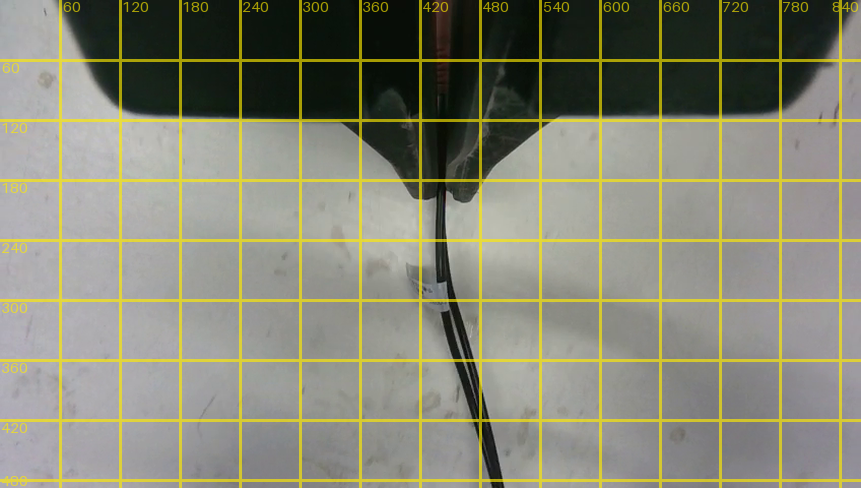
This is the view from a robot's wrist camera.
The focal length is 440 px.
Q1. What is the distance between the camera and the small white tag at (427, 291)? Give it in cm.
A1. 15.8

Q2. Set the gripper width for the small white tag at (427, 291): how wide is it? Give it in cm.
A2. 1.3

